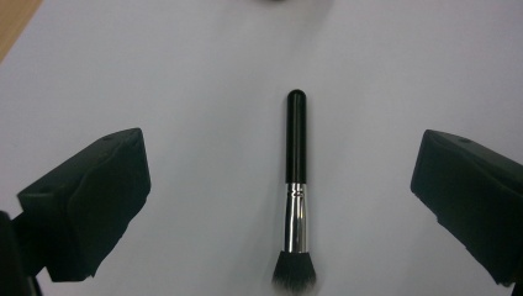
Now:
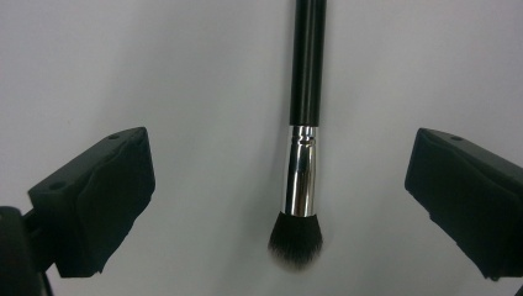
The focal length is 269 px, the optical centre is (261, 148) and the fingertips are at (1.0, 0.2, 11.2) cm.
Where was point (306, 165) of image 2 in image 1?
[299, 213]
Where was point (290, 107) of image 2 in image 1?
[285, 171]
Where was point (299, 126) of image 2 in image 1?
[292, 183]
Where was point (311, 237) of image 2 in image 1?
[305, 269]
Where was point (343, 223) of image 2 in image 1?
[333, 264]
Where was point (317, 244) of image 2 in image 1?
[310, 277]
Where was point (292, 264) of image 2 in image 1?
[290, 292]
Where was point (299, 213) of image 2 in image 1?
[295, 251]
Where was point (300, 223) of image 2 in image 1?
[295, 258]
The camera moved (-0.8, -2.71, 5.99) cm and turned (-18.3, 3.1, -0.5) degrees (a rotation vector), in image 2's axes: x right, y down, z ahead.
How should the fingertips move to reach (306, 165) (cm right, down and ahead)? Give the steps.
Same point in image 1: (299, 213)
Lens distortion: small
Without the rotation = (299, 213) rotated by (18.3, -3.1, 0.5) degrees = (283, 126)
Disparity in y = 126 - 165 = -39 px
Pixels from centre = 126 - 148 = -22 px
Depth = (focal length · move down - pixels from centre · move ahead) / disparity = (269 · (-2.71) - (-22) · 5.99) / (-39) = (-728.99 - (-131.78)) / (-39) = -597.21 / (-39) = 15.3 cm
Right of the camera = (x - centre x) · depth / focal length = (306 - 261) · 15.3 / 269 = 2.6 cm
Down from the camera = (y - centre y) · depth / focal length = (165 - 148) · 15.3 / 269 = 1.0 cm
From the fingertips = (right, down, depth) - fingertips = (2.6, 1.0, 15.3) - (1.0, 0.2, 11.2) = (1.6, 0.8, 4.1) cm
Between the fingers? no
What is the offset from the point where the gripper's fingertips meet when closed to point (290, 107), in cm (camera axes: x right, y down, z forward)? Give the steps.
Same point in image 1: (285, 171)
Lens distortion: small
Without the rotation = (285, 171) rotated by (18.3, -3.1, 0.5) degrees = (271, 84)
Disparity in y = 84 - 107 = -23 px
Pixels from centre = 84 - 148 = -64 px
Depth = (focal length · move down - pixels from centre · move ahead) / disparity = (269 · (-2.71) - (-64) · 5.99) / (-23) = (-728.99 - (-383.36)) / (-23) = -345.63 / (-23) = 15.0 cm
Right of the camera = (x - centre x) · depth / focal length = (290 - 261) · 15.0 / 269 = 1.6 cm
Down from the camera = (y - centre y) · depth / focal length = (107 - 148) · 15.0 / 269 = -2.3 cm
From the fingertips = (right, down, depth) - fingertips = (1.6, -2.3, 15.0) - (1.0, 0.2, 11.2) = (0.6, -2.5, 3.8) cm
Between the fingers? no
